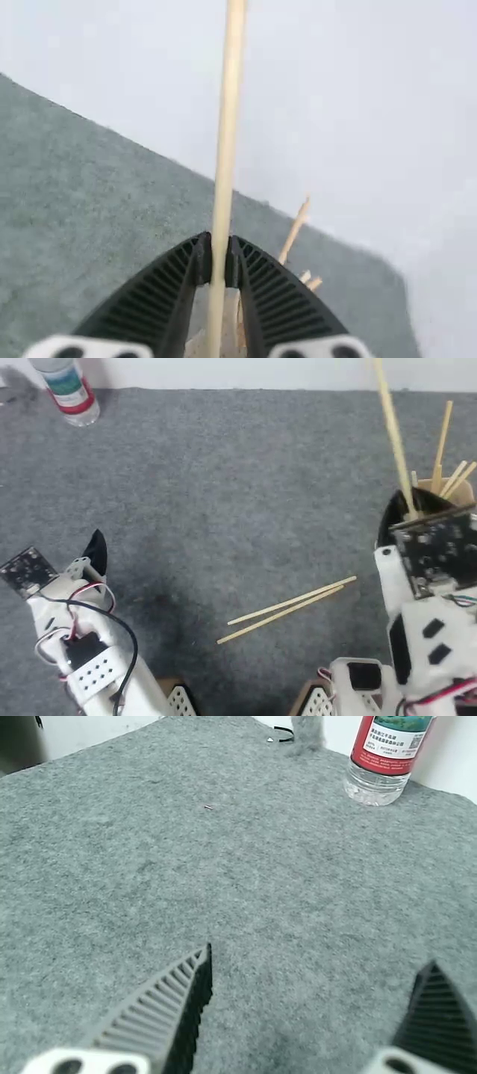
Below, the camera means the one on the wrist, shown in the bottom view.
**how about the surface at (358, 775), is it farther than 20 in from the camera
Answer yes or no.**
No.

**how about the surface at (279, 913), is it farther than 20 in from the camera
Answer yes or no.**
No.

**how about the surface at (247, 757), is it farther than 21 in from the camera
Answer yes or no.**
No.

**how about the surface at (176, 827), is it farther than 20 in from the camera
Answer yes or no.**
No.

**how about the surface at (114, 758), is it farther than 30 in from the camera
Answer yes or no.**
No.

